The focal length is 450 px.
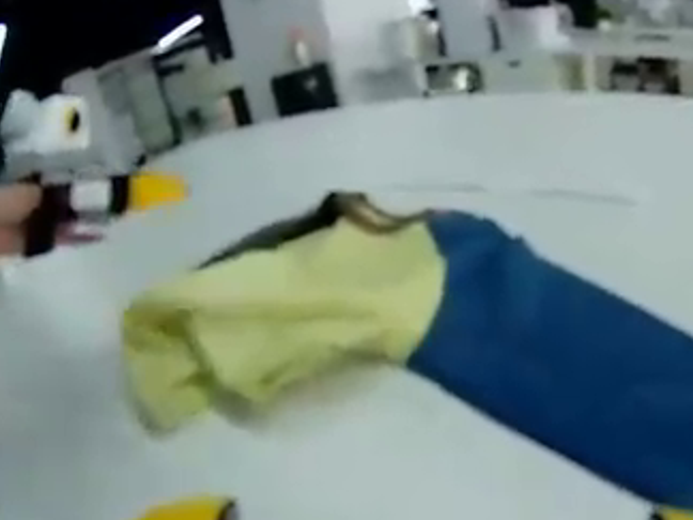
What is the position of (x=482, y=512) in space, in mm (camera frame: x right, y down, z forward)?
(57, 114, 172)

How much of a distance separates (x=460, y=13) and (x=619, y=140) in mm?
2051

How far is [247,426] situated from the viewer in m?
0.268

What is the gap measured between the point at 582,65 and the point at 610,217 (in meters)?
2.803

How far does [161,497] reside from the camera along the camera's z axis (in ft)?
0.759

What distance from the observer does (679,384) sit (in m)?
0.185

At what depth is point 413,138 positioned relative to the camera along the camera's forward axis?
2.599ft

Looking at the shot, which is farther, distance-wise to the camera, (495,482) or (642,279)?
(642,279)

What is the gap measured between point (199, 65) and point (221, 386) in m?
6.164

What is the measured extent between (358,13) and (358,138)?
2.357 meters

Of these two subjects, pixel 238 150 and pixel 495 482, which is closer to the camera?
pixel 495 482

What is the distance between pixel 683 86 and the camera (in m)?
3.492

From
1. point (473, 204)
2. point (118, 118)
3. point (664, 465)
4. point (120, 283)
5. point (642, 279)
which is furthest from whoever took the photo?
point (118, 118)

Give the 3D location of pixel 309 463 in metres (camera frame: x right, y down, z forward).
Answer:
(-0.024, 0.110, 0.229)

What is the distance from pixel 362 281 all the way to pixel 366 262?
0.044m

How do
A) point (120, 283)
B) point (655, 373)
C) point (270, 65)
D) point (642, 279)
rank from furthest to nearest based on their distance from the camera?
point (270, 65) > point (120, 283) > point (642, 279) > point (655, 373)

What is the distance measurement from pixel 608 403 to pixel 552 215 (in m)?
0.243

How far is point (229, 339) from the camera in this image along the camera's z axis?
298 mm

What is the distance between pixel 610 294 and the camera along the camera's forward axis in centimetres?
26.8

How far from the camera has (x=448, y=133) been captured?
76.8cm

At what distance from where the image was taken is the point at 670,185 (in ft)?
1.289

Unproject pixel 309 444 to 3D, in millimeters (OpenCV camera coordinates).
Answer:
(-24, 104, 242)

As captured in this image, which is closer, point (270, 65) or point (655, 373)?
point (655, 373)
